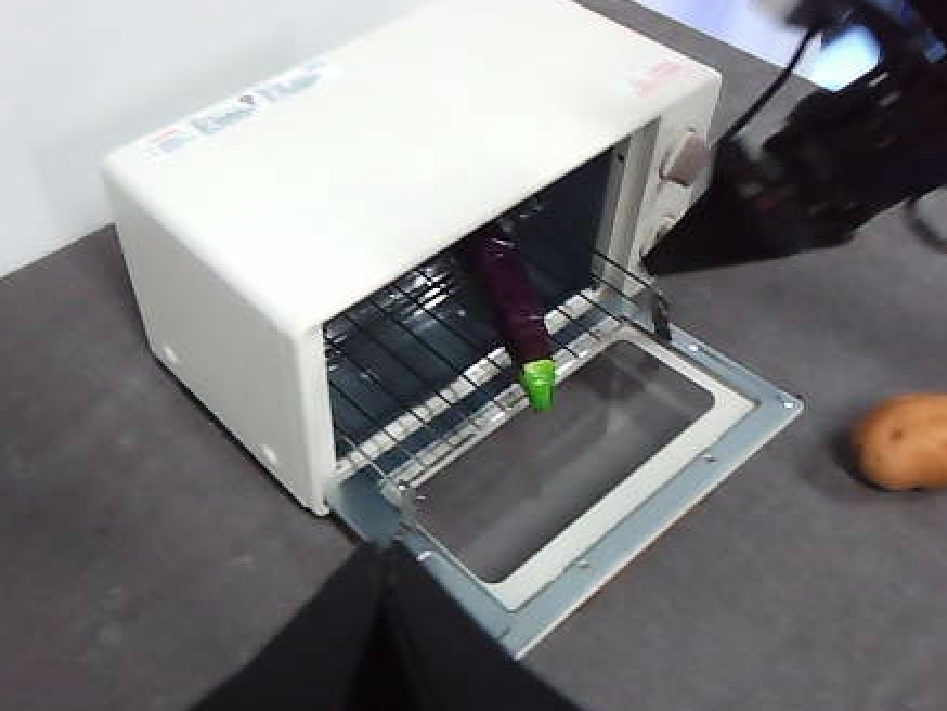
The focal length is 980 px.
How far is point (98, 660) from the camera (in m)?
0.61
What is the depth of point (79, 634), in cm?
62.4
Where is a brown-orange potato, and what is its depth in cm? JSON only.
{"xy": [928, 443], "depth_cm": 63.7}
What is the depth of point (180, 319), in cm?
64.8
